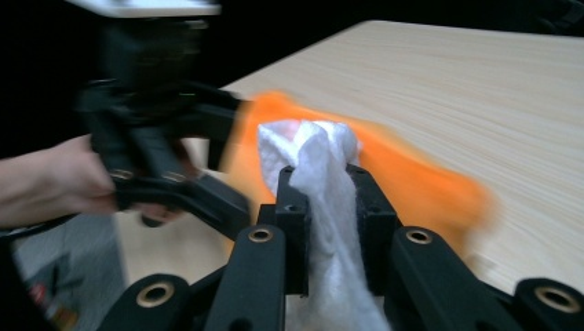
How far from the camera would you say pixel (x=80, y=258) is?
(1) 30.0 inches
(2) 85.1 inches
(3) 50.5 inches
3

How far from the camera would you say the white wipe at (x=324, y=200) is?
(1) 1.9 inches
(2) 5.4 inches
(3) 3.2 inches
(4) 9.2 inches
3

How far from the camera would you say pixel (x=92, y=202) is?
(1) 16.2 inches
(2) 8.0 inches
2

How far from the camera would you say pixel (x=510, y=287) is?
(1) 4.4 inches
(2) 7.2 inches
2

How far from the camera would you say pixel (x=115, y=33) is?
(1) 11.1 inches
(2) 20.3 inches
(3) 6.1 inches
3

